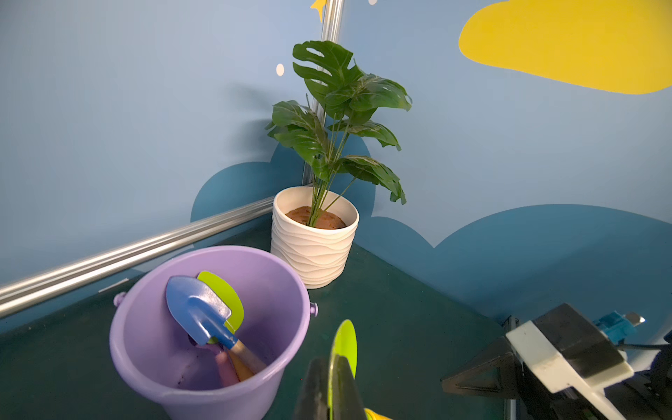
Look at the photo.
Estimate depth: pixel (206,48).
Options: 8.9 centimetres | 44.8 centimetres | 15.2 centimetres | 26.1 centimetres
44.8 centimetres
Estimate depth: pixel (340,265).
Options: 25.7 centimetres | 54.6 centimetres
54.6 centimetres
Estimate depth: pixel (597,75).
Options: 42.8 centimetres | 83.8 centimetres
42.8 centimetres
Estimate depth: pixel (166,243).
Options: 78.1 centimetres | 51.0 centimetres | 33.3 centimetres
51.0 centimetres
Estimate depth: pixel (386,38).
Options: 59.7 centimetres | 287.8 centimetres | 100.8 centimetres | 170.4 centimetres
59.7 centimetres
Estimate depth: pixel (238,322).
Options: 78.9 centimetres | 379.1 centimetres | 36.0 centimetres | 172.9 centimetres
36.0 centimetres
